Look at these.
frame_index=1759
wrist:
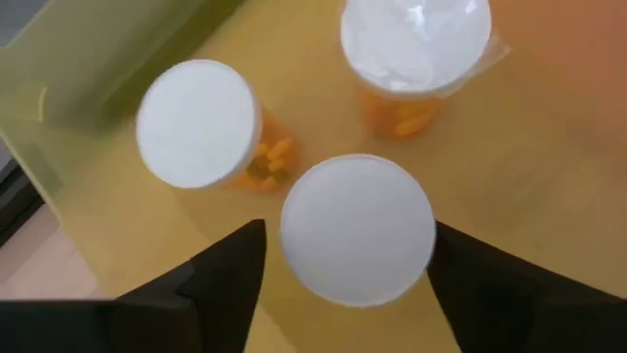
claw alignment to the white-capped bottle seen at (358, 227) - right 0cm, up 1cm
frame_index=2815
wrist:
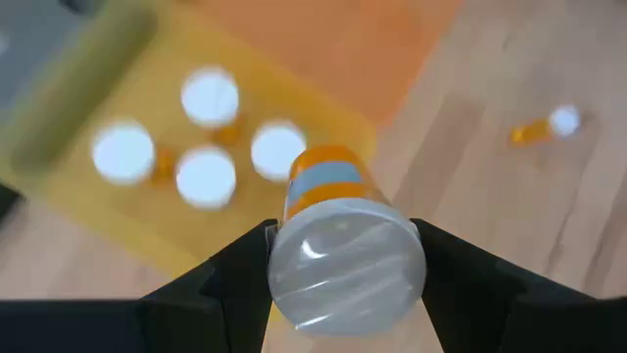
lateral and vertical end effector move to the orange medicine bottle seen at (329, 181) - left 1cm, up 2cm
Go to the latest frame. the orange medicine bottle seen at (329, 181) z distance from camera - 10cm
